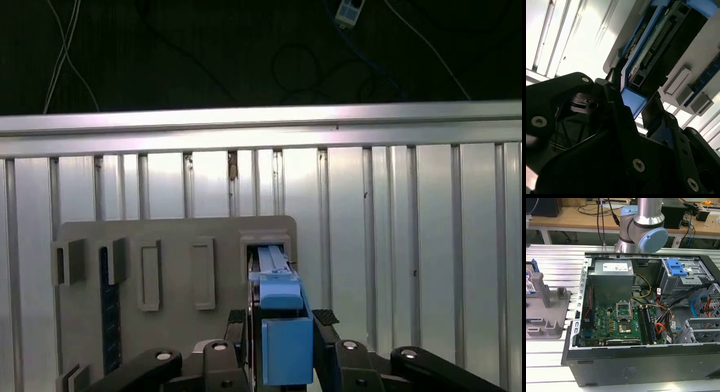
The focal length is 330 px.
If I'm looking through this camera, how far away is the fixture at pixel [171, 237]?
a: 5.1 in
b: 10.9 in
b
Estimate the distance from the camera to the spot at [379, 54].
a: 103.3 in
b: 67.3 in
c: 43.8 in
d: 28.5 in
c
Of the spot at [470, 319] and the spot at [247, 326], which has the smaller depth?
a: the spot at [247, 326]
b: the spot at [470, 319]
a
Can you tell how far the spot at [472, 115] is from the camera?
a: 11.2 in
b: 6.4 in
a
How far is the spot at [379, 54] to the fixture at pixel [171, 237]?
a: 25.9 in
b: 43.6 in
b
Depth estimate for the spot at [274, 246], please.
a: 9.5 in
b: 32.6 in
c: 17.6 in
a
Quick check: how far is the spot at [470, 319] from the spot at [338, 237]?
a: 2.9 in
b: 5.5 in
b
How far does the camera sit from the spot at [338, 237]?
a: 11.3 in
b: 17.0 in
a
